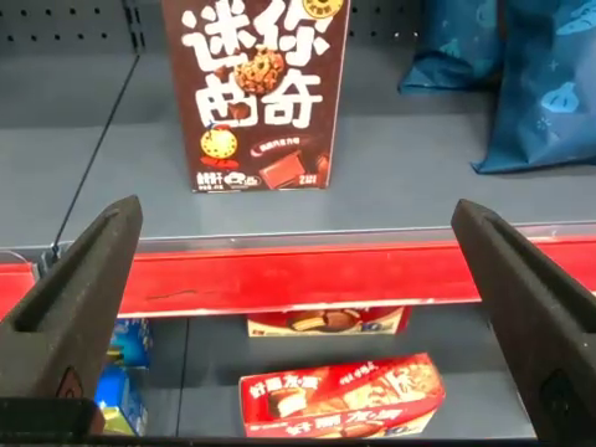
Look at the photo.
Q: Where in the image do you see the brown biscuit box, and how far from the camera (in inches)?
A: (253, 87), 9.2 in
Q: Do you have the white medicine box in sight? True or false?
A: false
